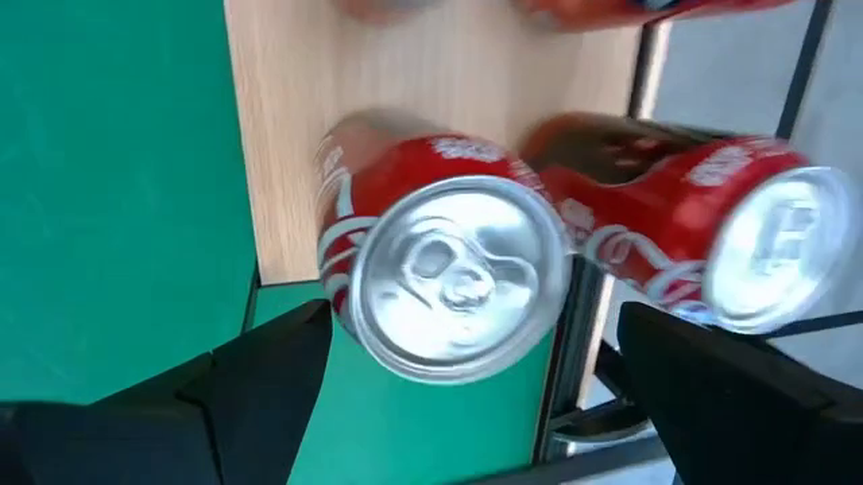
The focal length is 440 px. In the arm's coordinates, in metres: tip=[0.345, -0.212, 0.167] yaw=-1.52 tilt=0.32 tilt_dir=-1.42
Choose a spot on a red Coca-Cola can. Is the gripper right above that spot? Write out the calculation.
Red Coca-Cola can: at (459, 275)
Spot straight below the gripper: (477, 317)
Gap right in the image ≈ -0.005 m
Gap up in the image ≈ 0.012 m
Image right, in the arm's axes = (cos(yaw), sin(yaw)) = (cos(-1.52), sin(-1.52)) = (0.051, -0.999)
Image up, in the arm's axes = (-sin(yaw), cos(yaw)) = (0.999, 0.051)
Move = gap right × image right + gap up × image up = -0.005 × (0.051, -0.999) + 0.012 × (0.999, 0.051) = (0.012, 0.006) m
Goal = tip + move = (0.345, -0.212) + (0.012, 0.006) = (0.357, -0.206) m
Length of the move = √(0.012² + 0.006²) = 0.013 m
Lined up (within 0.02 m)? 0.013 < 0.02, so yes
